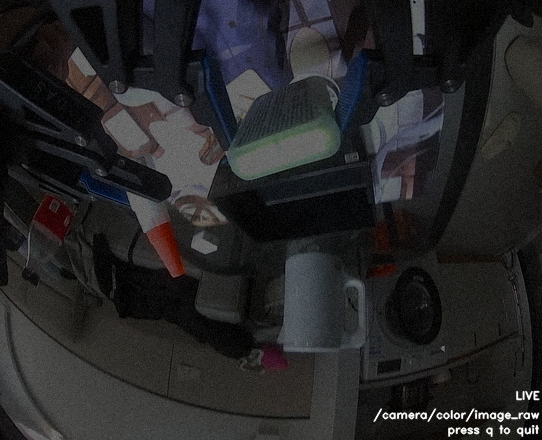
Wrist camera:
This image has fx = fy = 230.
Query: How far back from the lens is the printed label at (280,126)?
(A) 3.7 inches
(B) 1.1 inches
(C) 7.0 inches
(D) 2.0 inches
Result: A
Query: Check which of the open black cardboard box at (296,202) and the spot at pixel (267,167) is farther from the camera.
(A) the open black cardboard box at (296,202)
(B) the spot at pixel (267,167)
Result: A
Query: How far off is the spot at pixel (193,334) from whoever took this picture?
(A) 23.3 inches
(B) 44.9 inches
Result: B
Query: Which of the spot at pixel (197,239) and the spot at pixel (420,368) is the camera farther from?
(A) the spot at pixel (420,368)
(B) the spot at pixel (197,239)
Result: A
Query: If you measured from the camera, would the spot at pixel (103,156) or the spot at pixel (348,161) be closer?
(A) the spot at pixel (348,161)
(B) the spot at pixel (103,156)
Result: B
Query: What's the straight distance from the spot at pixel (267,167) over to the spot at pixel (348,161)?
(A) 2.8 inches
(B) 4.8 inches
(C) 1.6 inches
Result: B
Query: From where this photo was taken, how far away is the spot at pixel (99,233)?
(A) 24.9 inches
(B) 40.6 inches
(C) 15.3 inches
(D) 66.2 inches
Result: B
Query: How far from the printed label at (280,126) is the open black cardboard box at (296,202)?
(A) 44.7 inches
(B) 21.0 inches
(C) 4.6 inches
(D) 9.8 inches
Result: D
